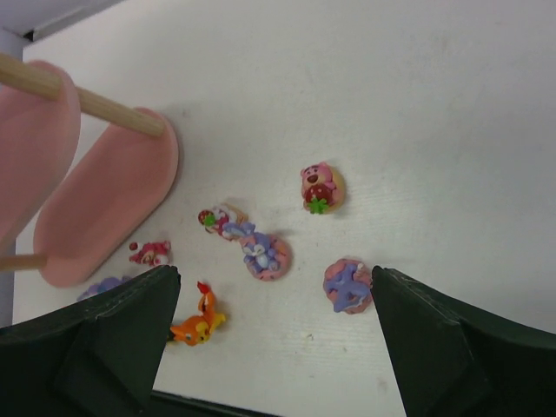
- distance camera to the orange toy at (198, 323): 45.1 centimetres.
- distance camera to point (171, 92): 57.4 centimetres.
- distance camera to point (535, 29): 35.4 centimetres.
- distance camera to the bunny at (263, 254): 44.1 centimetres.
- distance camera to point (517, 37): 36.0 centimetres.
